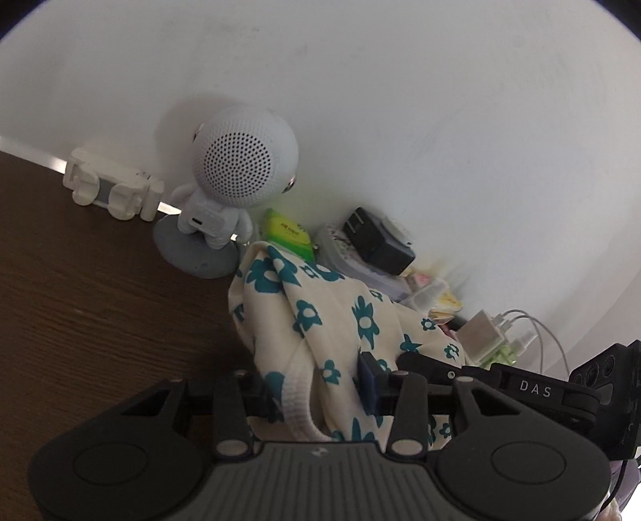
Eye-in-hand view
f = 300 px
With the dark wooden table at <79, 304> as zero, what's the depth of point <233, 48>?
[1] 181mm
[2] 59mm
[3] 104mm
[4] 34mm
2
With point <277, 325> as zero, what's the depth of the white phone holder at <111, 189>?
[1] 37mm
[2] 62mm
2
With point <136, 277> as zero, what's the depth of the white astronaut speaker at <236, 176>?
[1] 91mm
[2] 21mm
[3] 34mm
[4] 56mm
3
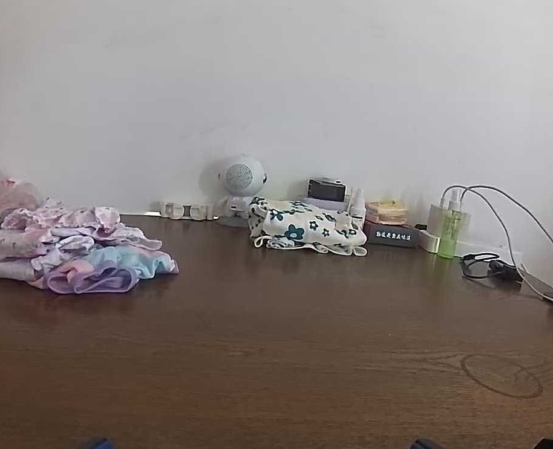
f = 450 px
With the table at <263, 359> as zero, what's the depth of the small round white gadget at <240, 184>?
[1] 489mm
[2] 1421mm
[3] 833mm
1
With point <120, 292> as zero, what's the depth of point <437, 97>?
[1] 665mm
[2] 440mm
[3] 1005mm
[4] 1519mm
2
With point <333, 448> as zero, what's the depth of point <457, 168>?
[1] 1223mm
[2] 667mm
[3] 2241mm
[4] 4106mm
2
